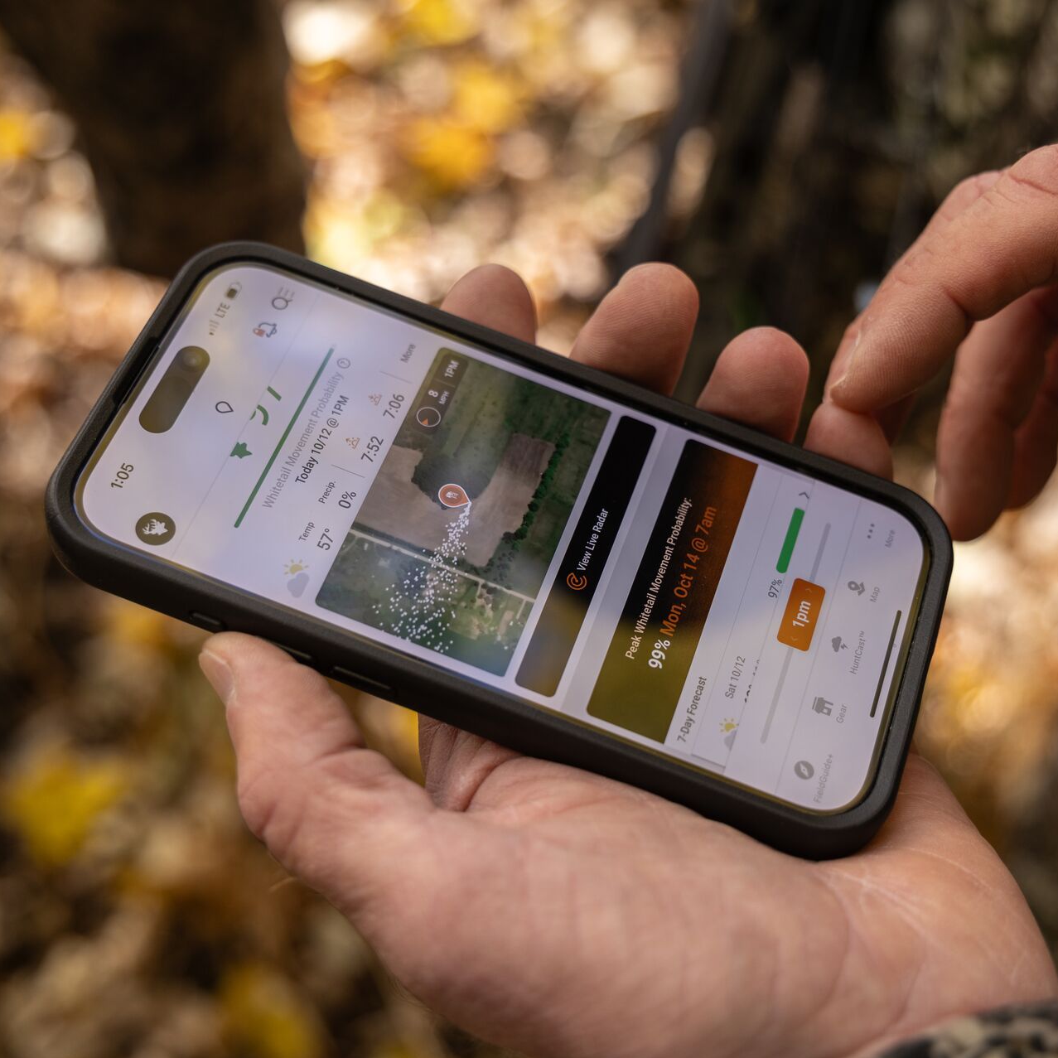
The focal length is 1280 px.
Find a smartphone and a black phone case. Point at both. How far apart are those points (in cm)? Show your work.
Smartphone: at (511, 543), depth ~ 22.2 cm
Black phone case: at (473, 695), depth ~ 20.7 cm
Gap across the image ~ 2.5 cm
Depth gap = 22.2 - 20.7 = 1.5 cm
Distance = sqrt(gap across the image**2 + depth gap**2) = sqrt(2.5**2 + 1.5**2) = 2.9 cm
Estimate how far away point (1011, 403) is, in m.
0.26
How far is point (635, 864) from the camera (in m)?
0.19
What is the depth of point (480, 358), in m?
0.24
